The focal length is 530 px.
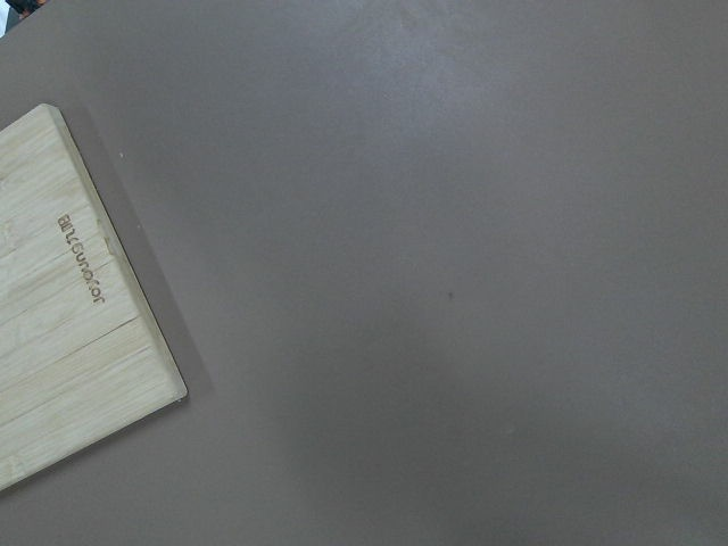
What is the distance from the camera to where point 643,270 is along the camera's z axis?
0.326 m

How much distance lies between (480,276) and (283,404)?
0.163 m

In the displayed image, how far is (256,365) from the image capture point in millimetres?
375

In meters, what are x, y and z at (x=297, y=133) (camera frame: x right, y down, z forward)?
(-0.048, -0.097, 0.370)

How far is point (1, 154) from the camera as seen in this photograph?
0.397 m

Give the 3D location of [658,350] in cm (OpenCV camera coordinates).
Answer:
(18.1, 4.9, 32.4)

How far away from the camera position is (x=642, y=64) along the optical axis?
32.7 cm

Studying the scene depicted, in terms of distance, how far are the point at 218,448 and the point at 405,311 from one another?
16.9cm

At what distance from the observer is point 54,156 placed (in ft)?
1.273

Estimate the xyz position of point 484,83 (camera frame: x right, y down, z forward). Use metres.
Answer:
(0.078, -0.123, 0.346)

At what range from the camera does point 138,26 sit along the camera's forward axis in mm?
395

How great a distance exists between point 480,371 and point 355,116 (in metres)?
0.192

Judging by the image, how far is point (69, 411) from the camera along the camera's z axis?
1.261 feet

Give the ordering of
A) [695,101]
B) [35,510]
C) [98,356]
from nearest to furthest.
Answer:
[695,101], [98,356], [35,510]

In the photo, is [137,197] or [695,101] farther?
[137,197]

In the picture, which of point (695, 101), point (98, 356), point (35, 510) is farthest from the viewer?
point (35, 510)

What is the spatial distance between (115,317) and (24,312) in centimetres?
7.7

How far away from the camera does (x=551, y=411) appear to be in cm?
33.6

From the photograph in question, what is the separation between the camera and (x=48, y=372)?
0.388 m

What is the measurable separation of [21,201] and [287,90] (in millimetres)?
218

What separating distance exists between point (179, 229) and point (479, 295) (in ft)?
0.725

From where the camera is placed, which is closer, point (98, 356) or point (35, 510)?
point (98, 356)

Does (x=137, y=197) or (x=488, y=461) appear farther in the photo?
(x=137, y=197)
